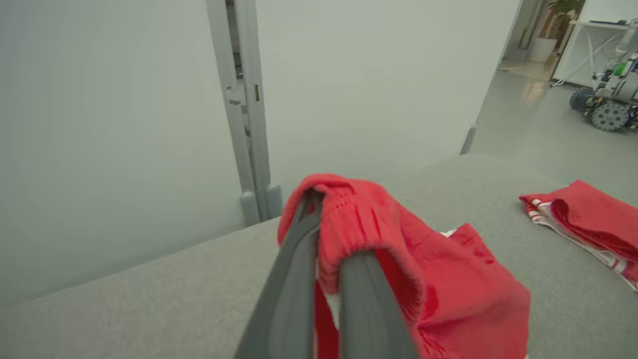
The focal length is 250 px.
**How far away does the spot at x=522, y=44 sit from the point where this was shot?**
337.9 cm

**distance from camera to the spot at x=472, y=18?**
73.2 cm

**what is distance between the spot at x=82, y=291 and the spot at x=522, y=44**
490.0 cm

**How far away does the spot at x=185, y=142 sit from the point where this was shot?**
48.8 cm

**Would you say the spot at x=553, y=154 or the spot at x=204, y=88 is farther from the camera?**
the spot at x=553, y=154

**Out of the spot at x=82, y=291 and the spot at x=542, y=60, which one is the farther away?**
the spot at x=542, y=60

